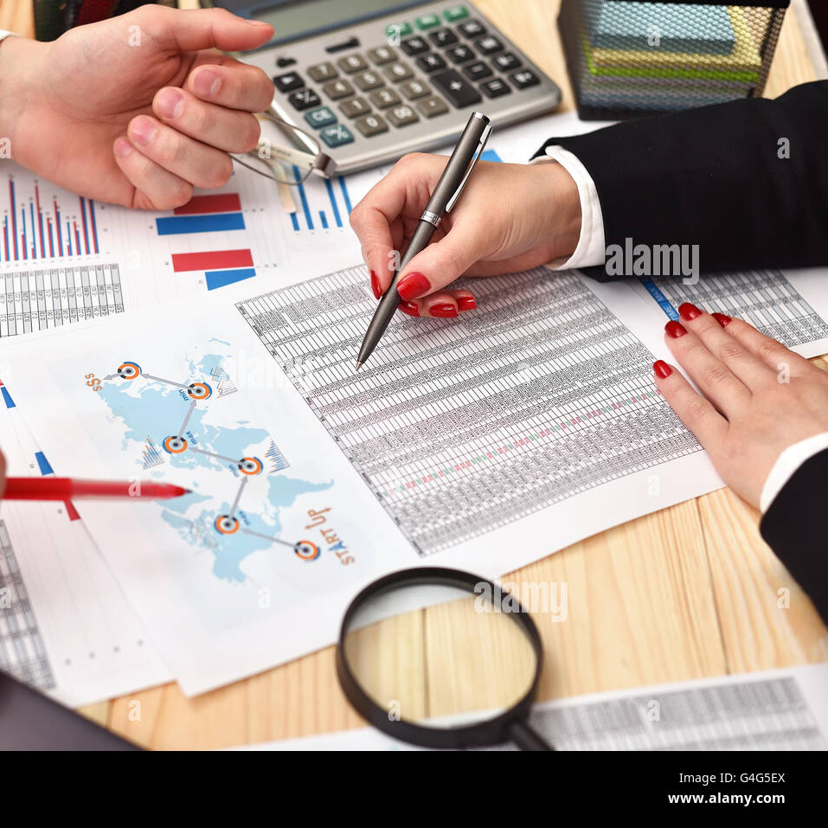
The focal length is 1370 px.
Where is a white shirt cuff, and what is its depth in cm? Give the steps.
Location: (588, 212)
Endpoints: (568, 150), (591, 265)
Size in pixels = sqrt((591 - 568)^2 + (265 - 150)^2) = 117 px
True size: about 5.5 cm
Distance from the camera = focal length * true size / size in pixels = 1370 * 5.5 / 117 = 64.4 cm
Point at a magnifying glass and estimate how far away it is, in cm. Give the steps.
Location: (442, 659)
Endpoints: (343, 617), (532, 700)
Size in pixels = sqrt((532 - 343)^2 + (700 - 617)^2) = 206 px
True size: about 7.5 cm
Distance from the camera = focal length * true size / size in pixels = 1370 * 7.5 / 206 = 49.9 cm
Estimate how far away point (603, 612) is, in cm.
52.1
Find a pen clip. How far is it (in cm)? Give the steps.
Location: (469, 167)
Endpoints: (446, 212), (491, 124)
Size in pixels = sqrt((491 - 446)^2 + (212 - 124)^2) = 99 px
True size: about 4.4 cm
Distance from the camera = focal length * true size / size in pixels = 1370 * 4.4 / 99 = 60.9 cm
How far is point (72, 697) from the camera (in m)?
0.495
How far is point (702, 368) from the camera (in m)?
0.593
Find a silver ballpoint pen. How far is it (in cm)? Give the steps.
Location: (430, 221)
Endpoints: (356, 369), (486, 115)
Size in pixels = sqrt((486 - 356)^2 + (369 - 115)^2) = 285 px
True size: about 12.9 cm
Distance from the camera = focal length * true size / size in pixels = 1370 * 12.9 / 285 = 62.0 cm
